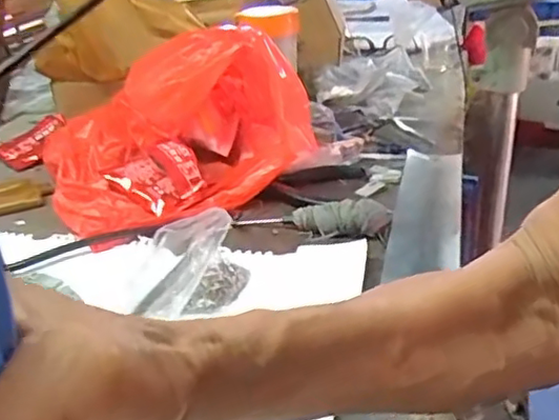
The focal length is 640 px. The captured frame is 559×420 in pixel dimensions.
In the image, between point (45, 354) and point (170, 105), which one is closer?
point (45, 354)

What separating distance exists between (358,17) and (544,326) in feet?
3.98

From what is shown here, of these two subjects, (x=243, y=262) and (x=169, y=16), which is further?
(x=169, y=16)

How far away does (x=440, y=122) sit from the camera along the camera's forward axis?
777 mm

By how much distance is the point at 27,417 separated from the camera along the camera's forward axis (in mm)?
121

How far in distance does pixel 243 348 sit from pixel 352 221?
0.33 m

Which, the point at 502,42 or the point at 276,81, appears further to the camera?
the point at 502,42

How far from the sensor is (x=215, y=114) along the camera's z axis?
679mm

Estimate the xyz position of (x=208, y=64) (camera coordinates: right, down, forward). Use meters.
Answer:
(-0.066, -0.135, 0.586)

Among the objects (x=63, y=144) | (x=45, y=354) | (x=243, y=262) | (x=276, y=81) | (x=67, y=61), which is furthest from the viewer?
(x=67, y=61)

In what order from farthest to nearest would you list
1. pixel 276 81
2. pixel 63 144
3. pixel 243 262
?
pixel 63 144, pixel 276 81, pixel 243 262

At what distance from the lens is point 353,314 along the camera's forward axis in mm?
236

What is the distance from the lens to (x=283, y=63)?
58.8 centimetres

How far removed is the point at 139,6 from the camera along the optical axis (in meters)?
0.81

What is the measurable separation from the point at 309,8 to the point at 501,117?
29.3cm

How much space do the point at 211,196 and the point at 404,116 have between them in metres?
0.32

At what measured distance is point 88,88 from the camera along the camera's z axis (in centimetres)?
82.9

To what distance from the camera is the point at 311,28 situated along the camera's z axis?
898 millimetres

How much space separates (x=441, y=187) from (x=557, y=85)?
2.02m

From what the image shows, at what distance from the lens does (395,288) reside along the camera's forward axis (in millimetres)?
256

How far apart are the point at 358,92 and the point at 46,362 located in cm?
72.5

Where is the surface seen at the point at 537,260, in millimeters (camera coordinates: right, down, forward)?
(106, 21, 273)

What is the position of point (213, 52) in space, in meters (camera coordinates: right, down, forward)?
(-0.062, -0.148, 0.590)
